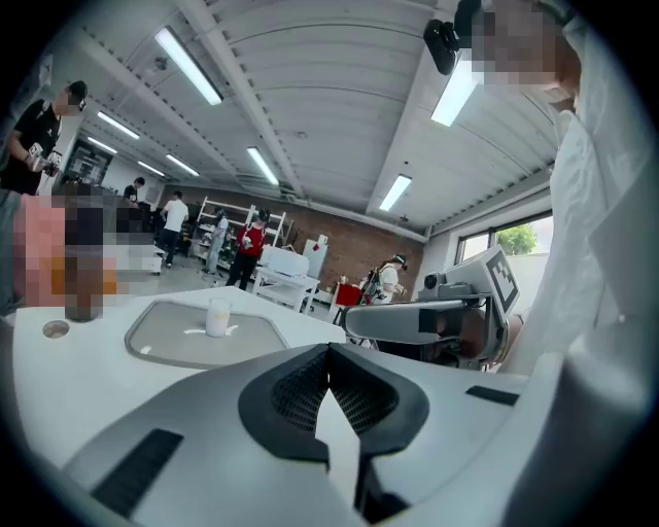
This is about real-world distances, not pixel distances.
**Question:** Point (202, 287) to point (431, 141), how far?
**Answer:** 4.11 meters

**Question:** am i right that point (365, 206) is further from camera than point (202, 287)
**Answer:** yes

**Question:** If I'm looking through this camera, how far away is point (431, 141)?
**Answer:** 1.44 meters

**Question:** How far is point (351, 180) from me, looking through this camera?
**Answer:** 3.02 meters

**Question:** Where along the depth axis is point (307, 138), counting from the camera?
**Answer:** 2.11 meters

